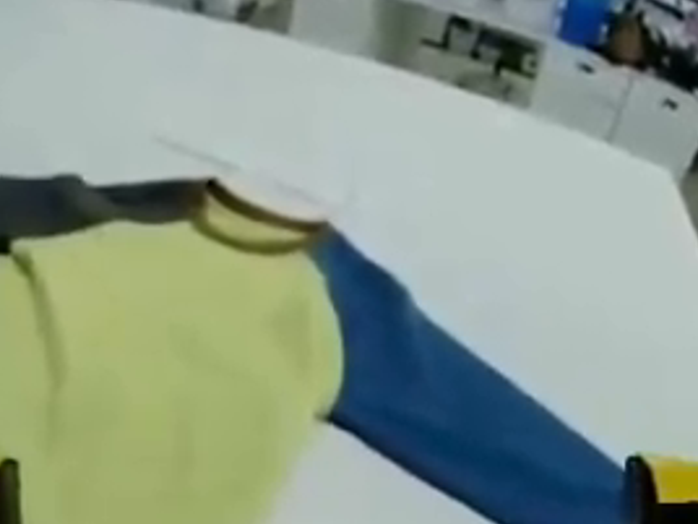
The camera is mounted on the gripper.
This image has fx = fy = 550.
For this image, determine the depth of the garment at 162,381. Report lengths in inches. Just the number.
13.9
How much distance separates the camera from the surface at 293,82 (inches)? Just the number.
35.9
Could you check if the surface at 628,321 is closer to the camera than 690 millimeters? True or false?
true
